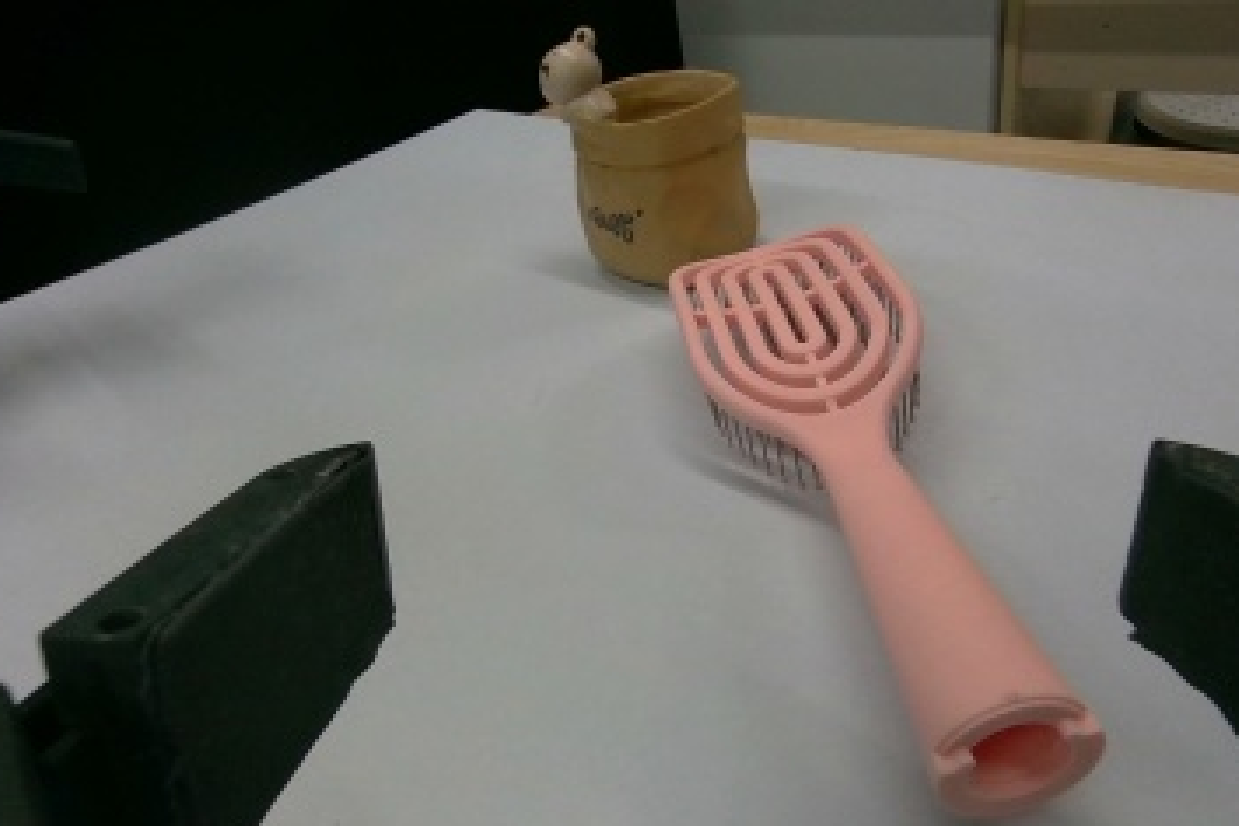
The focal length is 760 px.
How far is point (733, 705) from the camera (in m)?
0.18
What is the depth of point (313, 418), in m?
0.32
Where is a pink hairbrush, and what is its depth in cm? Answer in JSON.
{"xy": [796, 309], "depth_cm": 24.9}
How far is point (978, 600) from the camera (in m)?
0.15
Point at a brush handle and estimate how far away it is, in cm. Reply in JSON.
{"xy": [1013, 733], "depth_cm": 13.9}
